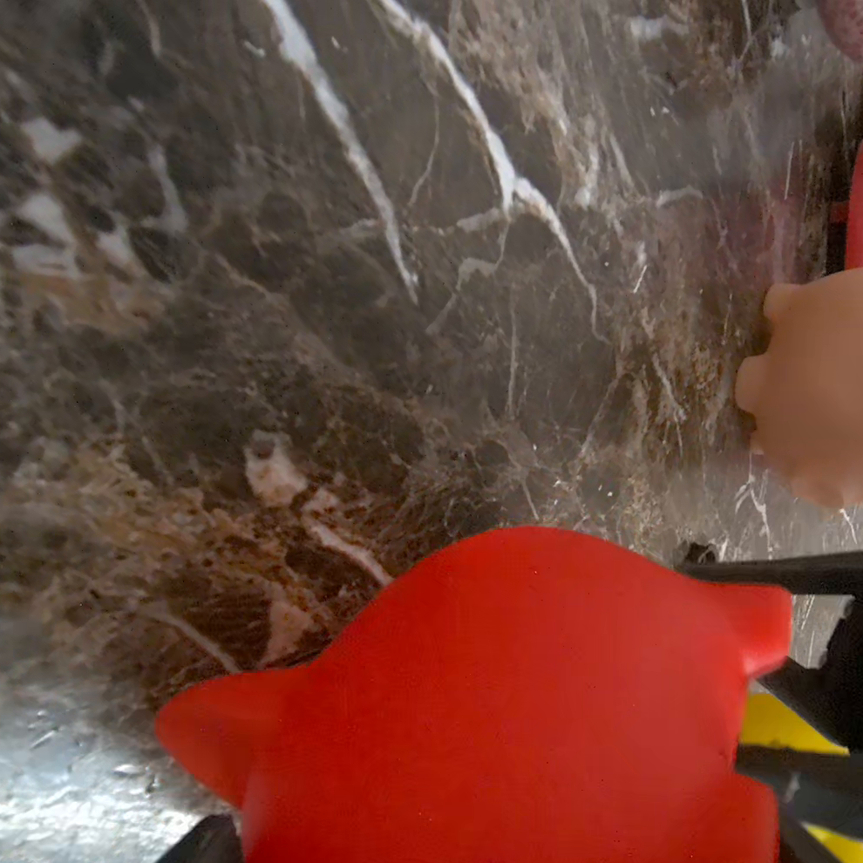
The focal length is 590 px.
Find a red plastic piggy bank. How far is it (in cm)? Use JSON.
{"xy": [510, 833], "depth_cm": 8.0}
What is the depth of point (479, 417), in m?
0.18
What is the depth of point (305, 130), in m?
0.12
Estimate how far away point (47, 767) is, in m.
0.11
